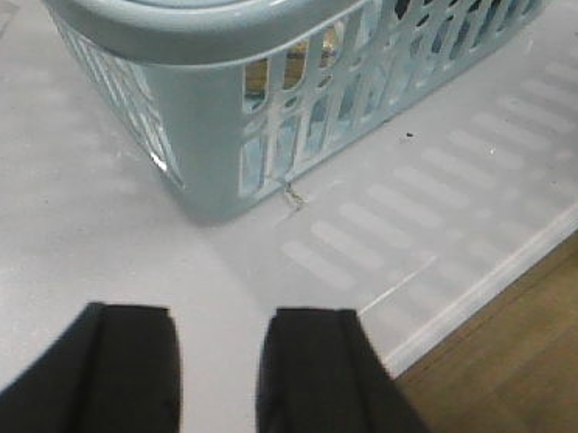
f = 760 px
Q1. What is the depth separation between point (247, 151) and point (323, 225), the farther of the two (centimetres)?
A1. approx. 6.1 cm

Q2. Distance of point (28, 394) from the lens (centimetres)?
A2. approx. 8.7 cm

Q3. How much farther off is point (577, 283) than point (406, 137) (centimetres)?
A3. approx. 83.2 cm

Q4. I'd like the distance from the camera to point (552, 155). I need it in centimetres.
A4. approx. 42.7 cm

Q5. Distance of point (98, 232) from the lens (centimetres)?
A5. approx. 39.9 cm

